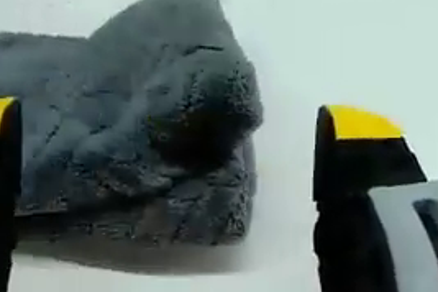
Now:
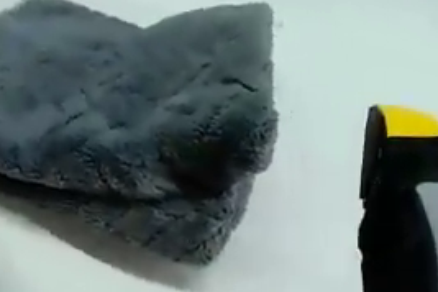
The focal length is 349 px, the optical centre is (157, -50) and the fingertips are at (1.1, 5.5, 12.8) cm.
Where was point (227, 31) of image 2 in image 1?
[174, 8]
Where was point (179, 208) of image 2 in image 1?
[192, 190]
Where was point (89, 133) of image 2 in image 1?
[72, 145]
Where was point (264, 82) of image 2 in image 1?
[228, 40]
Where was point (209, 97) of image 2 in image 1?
[180, 70]
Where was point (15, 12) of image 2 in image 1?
out of view
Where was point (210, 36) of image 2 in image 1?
[159, 18]
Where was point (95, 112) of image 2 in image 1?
[72, 120]
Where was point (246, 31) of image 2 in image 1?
[193, 2]
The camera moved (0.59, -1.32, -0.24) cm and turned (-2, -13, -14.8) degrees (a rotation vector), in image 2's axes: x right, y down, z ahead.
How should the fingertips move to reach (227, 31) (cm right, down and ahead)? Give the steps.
In image 1: (174, 8)
Lens distortion: too large to triangulate
Depth: about 20.1 cm
Right of the camera: about 4.2 cm
Down from the camera: about 4.8 cm
From the fingertips = (right, down, depth) - fingertips = (4.2, 4.8, 20.1) - (1.1, 5.5, 12.8) = (3.1, -0.7, 7.3) cm
Between the fingers? no
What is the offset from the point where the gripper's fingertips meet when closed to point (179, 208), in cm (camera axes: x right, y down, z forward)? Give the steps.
In image 1: (192, 190)
Lens distortion: too large to triangulate
Depth: about 11.4 cm
Right of the camera: about 0.9 cm
Down from the camera: about 10.6 cm
From the fingertips = (right, down, depth) - fingertips = (0.9, 10.6, 11.4) - (1.1, 5.5, 12.8) = (-0.2, 5.1, -1.4) cm
Between the fingers? no
